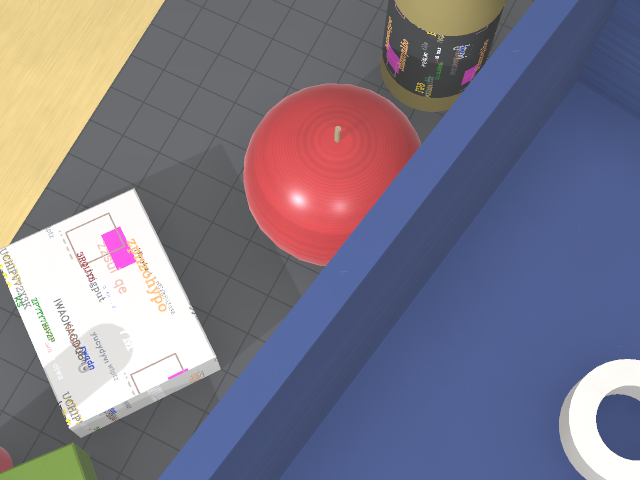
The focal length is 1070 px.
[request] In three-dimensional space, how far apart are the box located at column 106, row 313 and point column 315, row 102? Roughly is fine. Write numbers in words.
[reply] five inches
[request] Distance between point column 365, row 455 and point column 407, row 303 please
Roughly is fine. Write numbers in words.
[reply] three inches
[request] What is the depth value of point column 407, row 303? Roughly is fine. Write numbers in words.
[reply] nineteen inches
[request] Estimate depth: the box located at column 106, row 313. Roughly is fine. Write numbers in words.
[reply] eighteen inches
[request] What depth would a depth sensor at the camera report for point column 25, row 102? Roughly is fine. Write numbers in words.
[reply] forty-nine inches
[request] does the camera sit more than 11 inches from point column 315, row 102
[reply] yes
